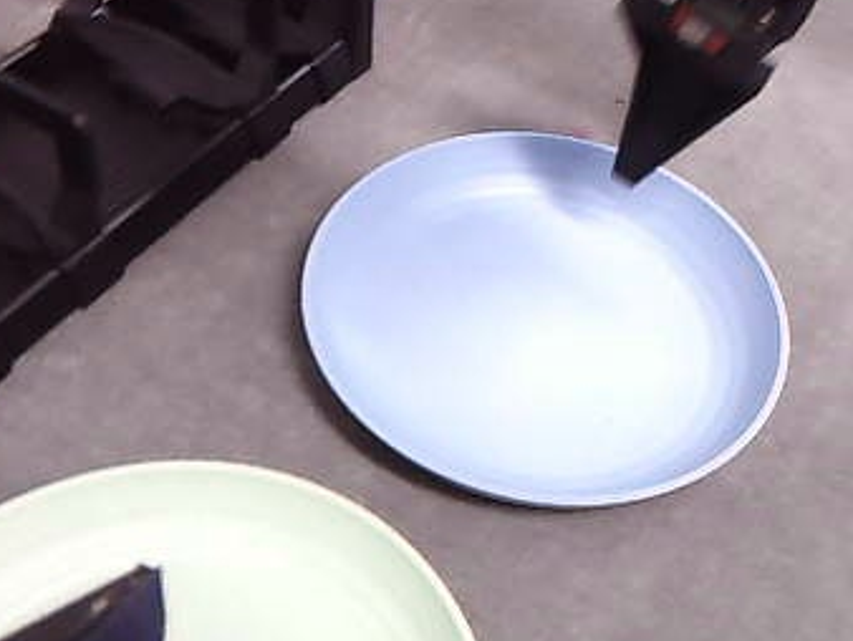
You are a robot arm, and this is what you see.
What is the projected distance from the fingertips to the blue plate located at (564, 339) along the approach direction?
34.4 centimetres forward.
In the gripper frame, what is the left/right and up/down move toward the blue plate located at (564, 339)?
0.5 centimetres right; 8.7 centimetres down.
